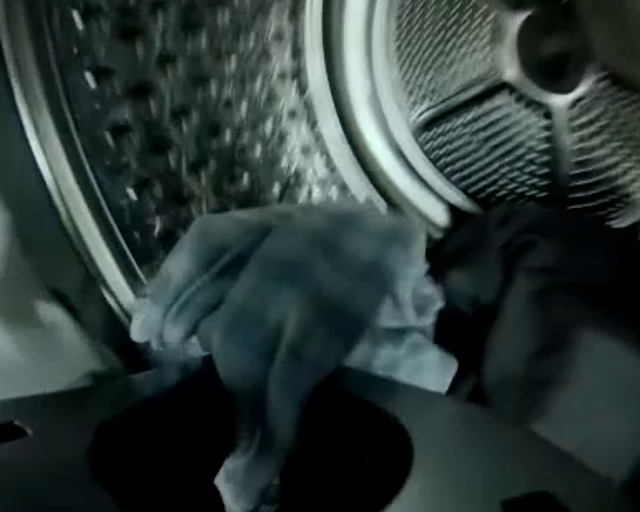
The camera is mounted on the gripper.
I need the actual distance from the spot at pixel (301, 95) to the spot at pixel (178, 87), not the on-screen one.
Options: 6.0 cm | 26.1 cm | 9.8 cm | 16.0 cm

16.0 cm

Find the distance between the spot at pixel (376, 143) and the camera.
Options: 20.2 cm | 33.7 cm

33.7 cm

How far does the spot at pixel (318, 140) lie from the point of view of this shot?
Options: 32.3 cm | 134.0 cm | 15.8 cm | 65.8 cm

32.3 cm

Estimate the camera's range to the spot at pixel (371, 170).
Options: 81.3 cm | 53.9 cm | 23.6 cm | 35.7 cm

35.7 cm

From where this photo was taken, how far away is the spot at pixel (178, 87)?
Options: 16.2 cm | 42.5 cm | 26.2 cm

16.2 cm

